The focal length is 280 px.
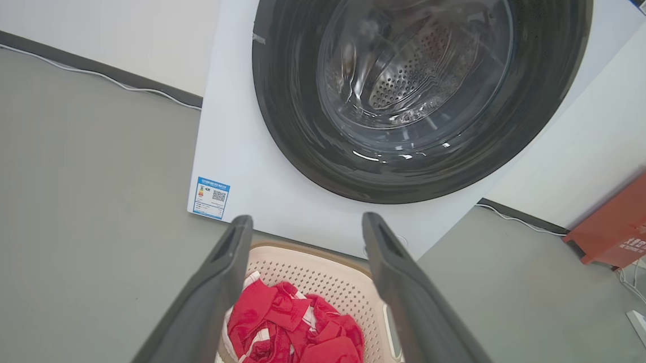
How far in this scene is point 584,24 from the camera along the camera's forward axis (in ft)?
1.325

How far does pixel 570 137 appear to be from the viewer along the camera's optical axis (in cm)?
122.1

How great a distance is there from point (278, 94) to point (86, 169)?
1.885ft

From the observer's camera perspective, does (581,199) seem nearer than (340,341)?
No

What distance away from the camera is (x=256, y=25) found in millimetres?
409

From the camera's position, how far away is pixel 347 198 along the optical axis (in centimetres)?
58.5

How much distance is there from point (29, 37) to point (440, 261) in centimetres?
169.4

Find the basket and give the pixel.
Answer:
[317, 273]

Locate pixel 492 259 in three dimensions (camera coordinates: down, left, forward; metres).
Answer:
(0.305, -0.663, 1.100)

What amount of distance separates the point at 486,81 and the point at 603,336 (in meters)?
1.188

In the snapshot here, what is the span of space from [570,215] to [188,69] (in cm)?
199.2

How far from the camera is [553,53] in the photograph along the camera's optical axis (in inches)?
17.02

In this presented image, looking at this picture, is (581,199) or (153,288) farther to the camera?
(581,199)

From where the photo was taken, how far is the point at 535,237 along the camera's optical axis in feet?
4.776

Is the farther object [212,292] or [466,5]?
[466,5]

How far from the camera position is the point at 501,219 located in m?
1.451

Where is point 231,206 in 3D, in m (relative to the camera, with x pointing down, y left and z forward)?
(0.058, 0.214, 0.651)

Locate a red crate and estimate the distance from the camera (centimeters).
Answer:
[623, 223], 140.2 centimeters

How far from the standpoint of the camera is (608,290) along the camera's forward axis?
1.329 metres
